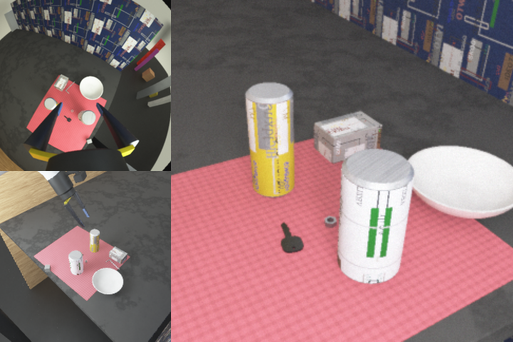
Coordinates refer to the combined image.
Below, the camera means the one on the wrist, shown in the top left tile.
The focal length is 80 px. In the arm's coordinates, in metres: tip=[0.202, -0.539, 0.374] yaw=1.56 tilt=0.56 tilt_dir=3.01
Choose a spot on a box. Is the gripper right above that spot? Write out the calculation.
Box: at (61, 83)
Spot straight below the gripper: (73, 109)
Error right in the picture ≈ -0.072 m
Error up in the picture ≈ 0.141 m
Picture right, in the arm's axes = (cos(yaw), sin(yaw)) = (cos(1.56), sin(1.56)) = (0.011, 1.000)
Picture up, in the arm's axes = (-sin(yaw), cos(yaw)) = (-1.000, 0.011)
Move = error right · picture right + error up · picture up = -0.072 · (0.011, 1.000) + 0.141 · (-1.000, 0.011) = (-0.142, -0.070) m
Goal = tip + move = (0.202, -0.539) + (-0.142, -0.070) = (0.060, -0.609) m
Length of the move = √((-0.142)² + (-0.070)²) = 0.158 m
Lined up (within 0.02 m)? 0.158 ≥ 0.02, so no
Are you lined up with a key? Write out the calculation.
Key: at (68, 119)
Spot straight below the gripper: (73, 109)
Error right in the picture ≈ -0.025 m
Error up in the picture ≈ -0.058 m
Picture right, in the arm's axes = (cos(yaw), sin(yaw)) = (cos(1.56), sin(1.56)) = (0.011, 1.000)
Picture up, in the arm's axes = (-sin(yaw), cos(yaw)) = (-1.000, 0.011)
Move = error right · picture right + error up · picture up = -0.025 · (0.011, 1.000) + (-0.058) · (-1.000, 0.011) = (0.058, -0.026) m
Goal = tip + move = (0.202, -0.539) + (0.058, -0.026) = (0.260, -0.565) m
Length of the move = √(0.058² + (-0.026)²) = 0.064 m
Lined up (within 0.02 m)? 0.064 ≥ 0.02, so no
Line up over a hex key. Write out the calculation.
Hex key: at (69, 87)
Spot straight below the gripper: (73, 109)
Error right in the picture ≈ -0.027 m
Error up in the picture ≈ 0.130 m
Picture right, in the arm's axes = (cos(yaw), sin(yaw)) = (cos(1.56), sin(1.56)) = (0.011, 1.000)
Picture up, in the arm's axes = (-sin(yaw), cos(yaw)) = (-1.000, 0.011)
Move = error right · picture right + error up · picture up = -0.027 · (0.011, 1.000) + 0.130 · (-1.000, 0.011) = (-0.130, -0.026) m
Goal = tip + move = (0.202, -0.539) + (-0.130, -0.026) = (0.072, -0.565) m
Length of the move = √((-0.130)² + (-0.026)²) = 0.133 m
Lined up to begin with (within 0.02 m)? 0.133 ≥ 0.02, so no
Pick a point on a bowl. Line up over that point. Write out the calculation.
Bowl: at (91, 87)
Spot straight below the gripper: (73, 109)
Error right in the picture ≈ 0.113 m
Error up in the picture ≈ 0.133 m
Picture right, in the arm's axes = (cos(yaw), sin(yaw)) = (cos(1.56), sin(1.56)) = (0.011, 1.000)
Picture up, in the arm's axes = (-sin(yaw), cos(yaw)) = (-1.000, 0.011)
Move = error right · picture right + error up · picture up = 0.113 · (0.011, 1.000) + 0.133 · (-1.000, 0.011) = (-0.132, 0.114) m
Goal = tip + move = (0.202, -0.539) + (-0.132, 0.114) = (0.070, -0.425) m
Length of the move = √((-0.132)² + 0.114²) = 0.174 m
Lined up to begin with (within 0.02 m)? 0.174 ≥ 0.02, so no
